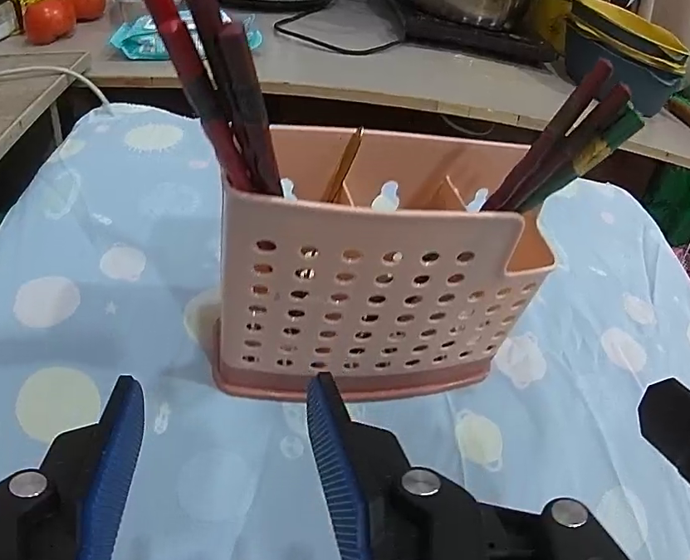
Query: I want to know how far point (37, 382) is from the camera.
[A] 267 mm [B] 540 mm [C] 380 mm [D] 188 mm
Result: A
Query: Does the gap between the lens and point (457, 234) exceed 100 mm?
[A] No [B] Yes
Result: B
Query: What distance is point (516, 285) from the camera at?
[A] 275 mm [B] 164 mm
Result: A
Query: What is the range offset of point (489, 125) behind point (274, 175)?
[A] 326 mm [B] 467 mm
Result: B
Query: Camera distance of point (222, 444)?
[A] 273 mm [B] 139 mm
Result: A
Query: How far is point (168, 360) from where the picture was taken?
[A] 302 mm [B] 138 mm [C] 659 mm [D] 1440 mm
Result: A
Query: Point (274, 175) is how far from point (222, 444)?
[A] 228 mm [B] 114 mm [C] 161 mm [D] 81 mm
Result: C
